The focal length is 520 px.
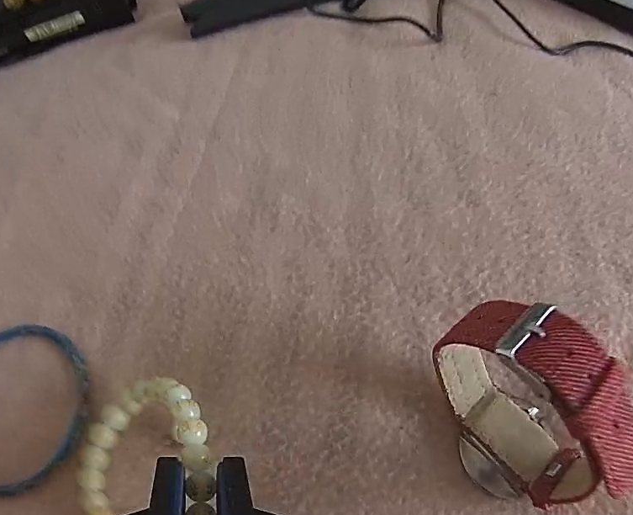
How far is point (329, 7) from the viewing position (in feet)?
1.011

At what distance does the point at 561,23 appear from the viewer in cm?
28.4

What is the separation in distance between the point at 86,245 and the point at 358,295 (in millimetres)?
116

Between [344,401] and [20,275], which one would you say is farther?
[20,275]

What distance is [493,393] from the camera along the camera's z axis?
0.486 feet

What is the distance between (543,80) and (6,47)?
0.363m

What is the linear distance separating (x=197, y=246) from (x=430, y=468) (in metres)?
0.118

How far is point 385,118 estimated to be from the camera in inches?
9.18

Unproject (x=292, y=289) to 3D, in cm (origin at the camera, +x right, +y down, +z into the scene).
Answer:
(-0.8, 1.1, 18.0)

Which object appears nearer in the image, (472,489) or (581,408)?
(581,408)

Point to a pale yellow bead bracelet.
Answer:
(126, 431)

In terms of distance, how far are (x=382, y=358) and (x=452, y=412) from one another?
29mm

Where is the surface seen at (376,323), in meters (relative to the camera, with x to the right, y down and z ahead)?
(0.020, 0.021, 0.170)

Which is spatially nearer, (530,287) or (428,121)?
(530,287)

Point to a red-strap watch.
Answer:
[546,403]

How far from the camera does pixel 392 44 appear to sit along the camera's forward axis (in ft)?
0.897

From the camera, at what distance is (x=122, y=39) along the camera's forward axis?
32.0 cm

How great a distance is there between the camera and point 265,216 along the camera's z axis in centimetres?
20.2

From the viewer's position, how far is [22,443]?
0.498ft
